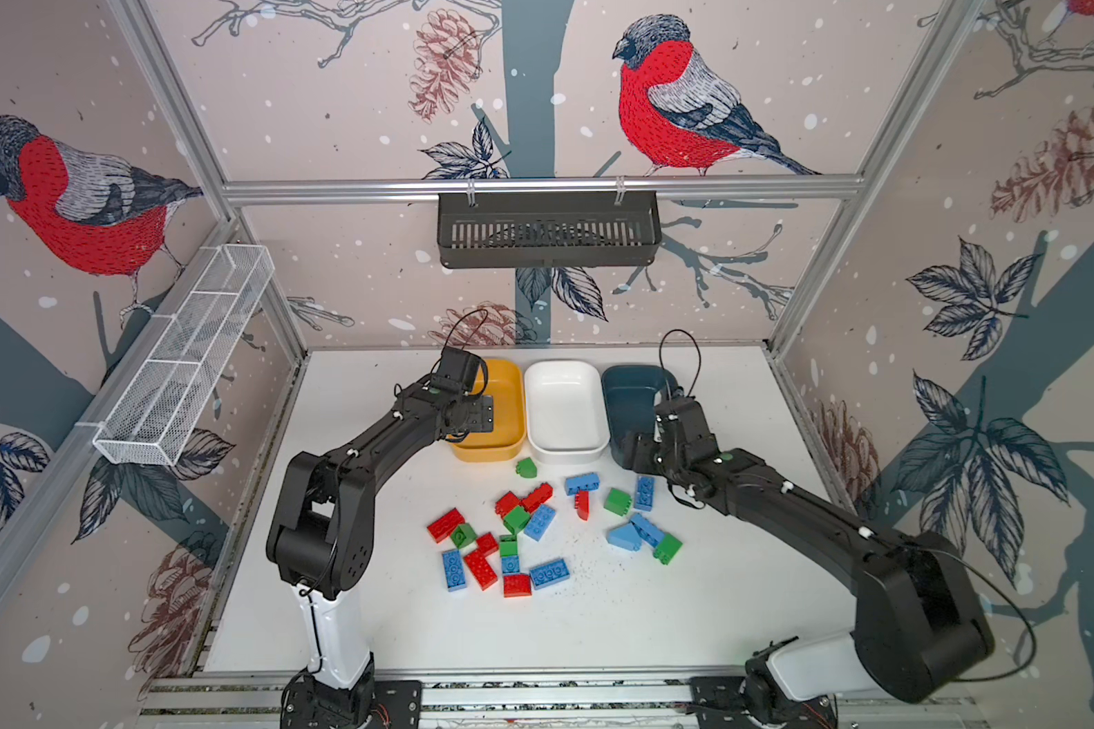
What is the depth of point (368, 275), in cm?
112.2
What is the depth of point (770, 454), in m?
1.042
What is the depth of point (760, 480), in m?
0.595
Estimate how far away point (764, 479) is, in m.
0.595
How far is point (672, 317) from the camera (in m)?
1.223
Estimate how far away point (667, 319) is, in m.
1.229
